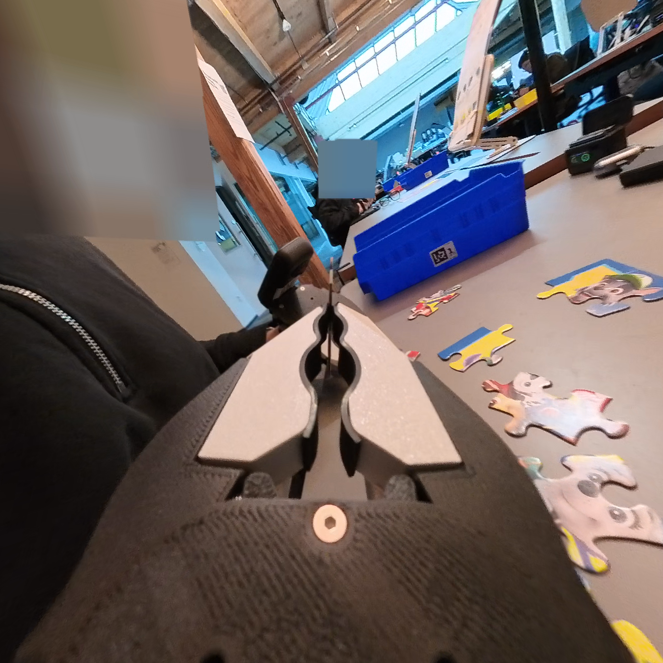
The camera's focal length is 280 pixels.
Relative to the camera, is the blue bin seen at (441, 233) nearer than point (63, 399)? No.
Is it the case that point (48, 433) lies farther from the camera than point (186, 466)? Yes.
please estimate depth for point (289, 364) Approx. 93 millimeters.
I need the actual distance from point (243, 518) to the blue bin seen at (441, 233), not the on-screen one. Approx. 489 millimeters.
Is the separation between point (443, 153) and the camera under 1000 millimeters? No.
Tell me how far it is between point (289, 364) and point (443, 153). Approx. 2128 millimeters.
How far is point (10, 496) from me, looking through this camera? Approx. 130 millimeters.
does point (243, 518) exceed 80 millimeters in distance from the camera No.
